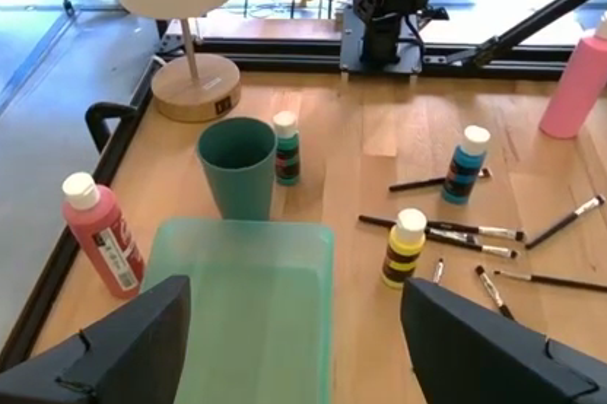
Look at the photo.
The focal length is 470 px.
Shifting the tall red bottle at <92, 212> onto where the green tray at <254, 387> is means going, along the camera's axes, 14.8 cm to the right, 16.9 cm down and 2.5 cm forward.
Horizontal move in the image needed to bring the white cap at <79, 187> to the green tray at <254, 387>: right.
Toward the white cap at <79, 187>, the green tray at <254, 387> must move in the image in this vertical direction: up.
